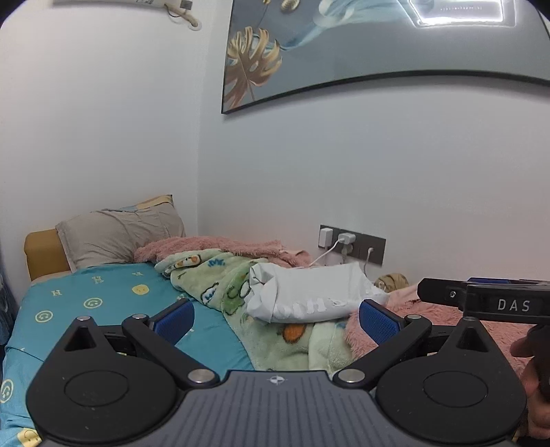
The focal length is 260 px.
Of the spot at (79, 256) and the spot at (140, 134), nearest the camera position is the spot at (79, 256).
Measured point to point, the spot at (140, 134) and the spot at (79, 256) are 30.5 in apart.
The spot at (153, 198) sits 54.6 in from the camera.
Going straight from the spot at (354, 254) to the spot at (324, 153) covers 14.9 in.
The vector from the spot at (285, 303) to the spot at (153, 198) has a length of 48.2 in.
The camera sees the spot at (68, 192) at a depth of 40.5 in.
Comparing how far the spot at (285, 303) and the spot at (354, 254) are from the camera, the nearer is the spot at (285, 303).
